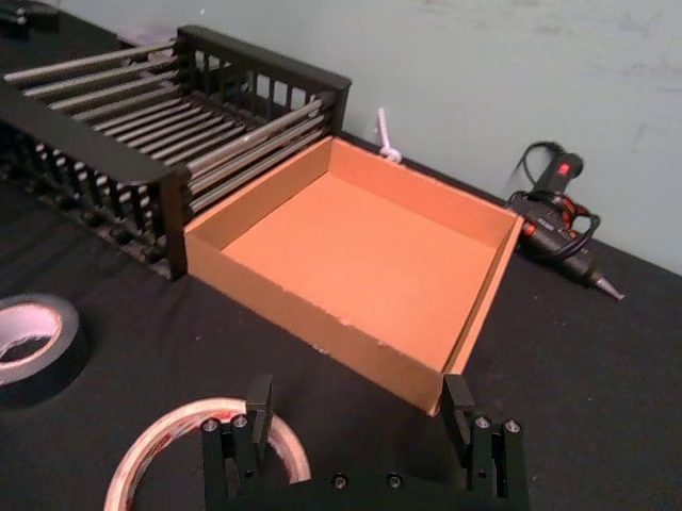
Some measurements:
the brown box width across (inches) = 7.9
the roll at x=48, y=322 range from camera (inches) = 9.5
